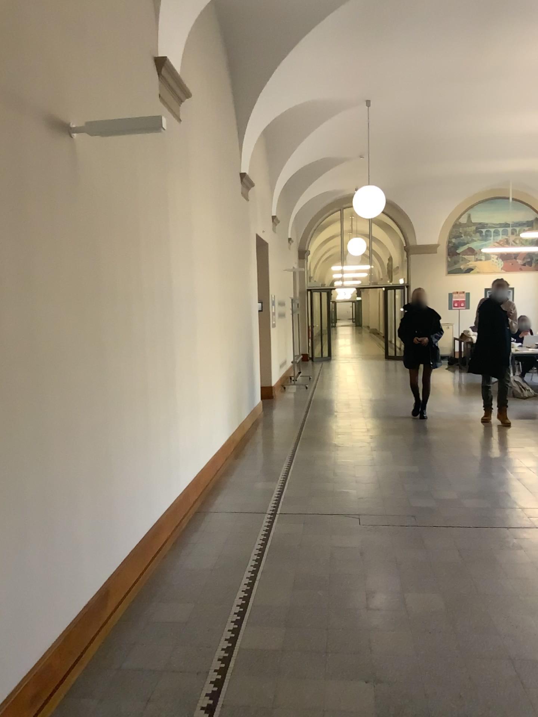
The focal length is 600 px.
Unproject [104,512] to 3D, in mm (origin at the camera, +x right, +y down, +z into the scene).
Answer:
(-816, 806, 2965)

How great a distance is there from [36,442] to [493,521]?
320 centimetres

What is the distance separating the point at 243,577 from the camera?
11.3ft

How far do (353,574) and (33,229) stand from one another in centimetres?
251

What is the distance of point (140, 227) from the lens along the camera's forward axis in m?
3.58

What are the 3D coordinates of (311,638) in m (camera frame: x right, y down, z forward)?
(0.20, 1.34, 2.78)

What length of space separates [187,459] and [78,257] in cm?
243

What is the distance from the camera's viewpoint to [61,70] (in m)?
2.60

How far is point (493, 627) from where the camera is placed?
9.31ft

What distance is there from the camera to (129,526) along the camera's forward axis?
3.36 m

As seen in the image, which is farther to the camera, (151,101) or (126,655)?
(151,101)

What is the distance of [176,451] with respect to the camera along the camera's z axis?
4.41 metres

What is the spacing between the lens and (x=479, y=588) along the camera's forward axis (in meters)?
3.22

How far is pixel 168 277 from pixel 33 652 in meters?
2.54

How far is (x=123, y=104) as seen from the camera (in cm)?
336

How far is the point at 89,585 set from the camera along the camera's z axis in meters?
2.78

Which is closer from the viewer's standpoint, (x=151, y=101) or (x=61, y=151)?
(x=61, y=151)

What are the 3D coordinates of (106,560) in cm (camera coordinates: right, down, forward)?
(-81, 105, 300)

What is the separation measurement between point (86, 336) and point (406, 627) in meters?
2.06

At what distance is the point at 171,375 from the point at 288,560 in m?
1.50
